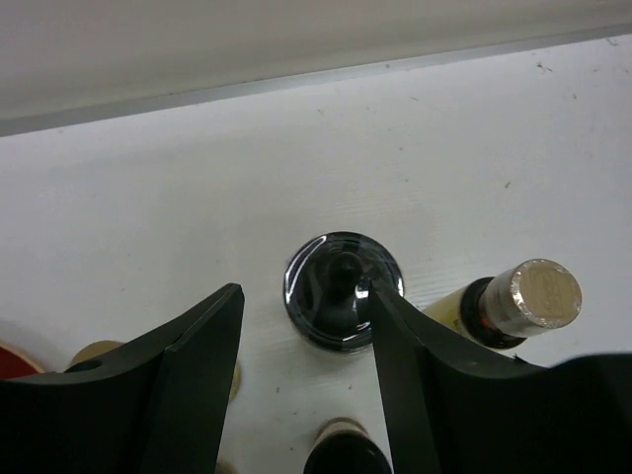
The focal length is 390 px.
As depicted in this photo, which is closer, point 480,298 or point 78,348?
point 480,298

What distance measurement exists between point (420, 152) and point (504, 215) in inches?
3.54

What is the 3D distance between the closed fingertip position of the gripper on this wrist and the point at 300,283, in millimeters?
45

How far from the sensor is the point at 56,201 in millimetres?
342

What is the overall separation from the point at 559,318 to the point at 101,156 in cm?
37.7

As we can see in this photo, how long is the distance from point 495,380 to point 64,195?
0.39 metres

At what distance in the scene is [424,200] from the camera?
0.33m

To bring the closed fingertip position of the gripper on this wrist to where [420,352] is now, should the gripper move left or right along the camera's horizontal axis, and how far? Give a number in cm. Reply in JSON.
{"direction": "right", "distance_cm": 2.6}

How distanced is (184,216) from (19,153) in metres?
0.18

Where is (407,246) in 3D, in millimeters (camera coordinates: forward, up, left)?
(318, -5, -73)

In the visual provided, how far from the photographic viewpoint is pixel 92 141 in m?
0.36

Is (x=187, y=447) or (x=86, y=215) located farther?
(x=86, y=215)

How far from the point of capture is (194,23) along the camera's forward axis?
0.32 meters

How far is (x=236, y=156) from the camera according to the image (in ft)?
1.16

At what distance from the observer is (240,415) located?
0.914 ft

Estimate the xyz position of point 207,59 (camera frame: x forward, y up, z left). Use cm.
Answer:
(36.4, 17.0, 10.4)

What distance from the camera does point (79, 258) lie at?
324mm

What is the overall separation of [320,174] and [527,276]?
220 mm

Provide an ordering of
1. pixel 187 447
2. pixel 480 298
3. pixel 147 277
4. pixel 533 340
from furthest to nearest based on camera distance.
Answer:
1. pixel 147 277
2. pixel 533 340
3. pixel 480 298
4. pixel 187 447

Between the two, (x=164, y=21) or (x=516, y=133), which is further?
(x=516, y=133)

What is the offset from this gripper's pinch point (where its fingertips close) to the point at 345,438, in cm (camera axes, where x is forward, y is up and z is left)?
(2.9, -7.2, -1.8)

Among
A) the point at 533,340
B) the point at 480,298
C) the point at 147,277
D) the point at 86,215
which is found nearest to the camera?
the point at 480,298

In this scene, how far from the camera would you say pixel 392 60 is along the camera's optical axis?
1.265ft

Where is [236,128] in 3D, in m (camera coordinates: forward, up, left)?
(0.363, 0.104, 0.076)

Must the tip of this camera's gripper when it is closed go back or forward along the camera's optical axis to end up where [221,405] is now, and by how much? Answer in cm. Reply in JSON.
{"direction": "back", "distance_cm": 3.0}

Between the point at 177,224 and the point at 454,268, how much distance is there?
0.23m

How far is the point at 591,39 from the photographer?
39.0 cm
